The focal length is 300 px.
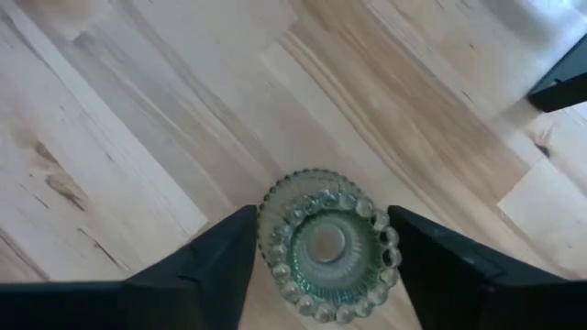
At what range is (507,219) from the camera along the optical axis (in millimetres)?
180

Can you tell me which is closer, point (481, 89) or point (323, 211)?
point (323, 211)

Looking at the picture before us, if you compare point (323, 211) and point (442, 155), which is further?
point (442, 155)

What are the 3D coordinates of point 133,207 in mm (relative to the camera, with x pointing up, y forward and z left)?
(-25, 177, 98)

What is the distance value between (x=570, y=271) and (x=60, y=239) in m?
0.303

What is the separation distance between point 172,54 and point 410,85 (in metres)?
0.152

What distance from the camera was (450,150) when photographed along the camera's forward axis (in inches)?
7.26

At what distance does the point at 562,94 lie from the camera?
17.4 centimetres

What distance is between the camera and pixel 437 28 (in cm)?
19.4

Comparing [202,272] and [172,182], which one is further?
[172,182]

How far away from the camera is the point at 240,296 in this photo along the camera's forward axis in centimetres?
8.5

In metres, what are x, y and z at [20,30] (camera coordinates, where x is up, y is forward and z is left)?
(0.086, 0.189, 0.177)

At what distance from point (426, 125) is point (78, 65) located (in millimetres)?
223

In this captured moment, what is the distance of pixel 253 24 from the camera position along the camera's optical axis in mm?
192

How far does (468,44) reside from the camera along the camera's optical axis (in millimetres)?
193

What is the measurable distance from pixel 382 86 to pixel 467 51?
61 mm

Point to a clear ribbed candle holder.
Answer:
(326, 246)

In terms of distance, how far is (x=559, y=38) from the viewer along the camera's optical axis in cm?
19.5
